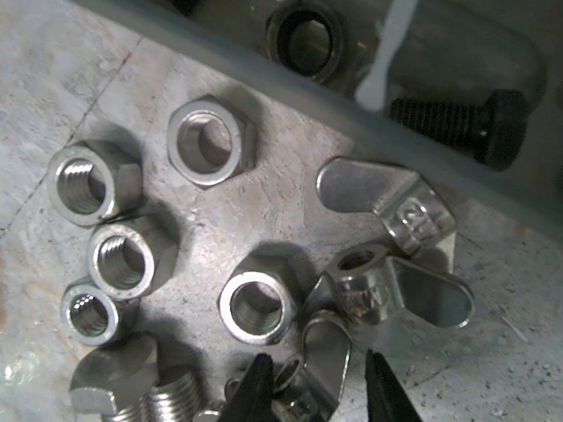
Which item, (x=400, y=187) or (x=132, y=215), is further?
(x=132, y=215)

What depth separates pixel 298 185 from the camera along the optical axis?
10.1 centimetres

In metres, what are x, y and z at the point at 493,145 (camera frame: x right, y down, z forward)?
(0.052, -0.015, 0.070)

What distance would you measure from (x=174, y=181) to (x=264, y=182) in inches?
1.24

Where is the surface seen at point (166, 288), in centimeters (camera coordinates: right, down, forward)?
(-4.0, 2.5, 11.8)

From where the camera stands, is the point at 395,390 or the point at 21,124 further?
the point at 21,124

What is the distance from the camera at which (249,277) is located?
0.316 feet

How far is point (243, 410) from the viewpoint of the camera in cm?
7.4

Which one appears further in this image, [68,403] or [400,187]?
[68,403]

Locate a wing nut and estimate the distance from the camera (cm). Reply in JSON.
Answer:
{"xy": [322, 380], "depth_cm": 9.7}

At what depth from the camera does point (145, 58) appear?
10.5 cm

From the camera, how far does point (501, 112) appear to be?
0.068m

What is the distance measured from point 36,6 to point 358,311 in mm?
138

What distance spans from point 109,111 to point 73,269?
0.186 ft

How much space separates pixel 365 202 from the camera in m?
0.084

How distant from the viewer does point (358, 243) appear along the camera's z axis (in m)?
0.101

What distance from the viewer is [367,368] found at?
88 mm

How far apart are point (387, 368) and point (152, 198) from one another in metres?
0.089
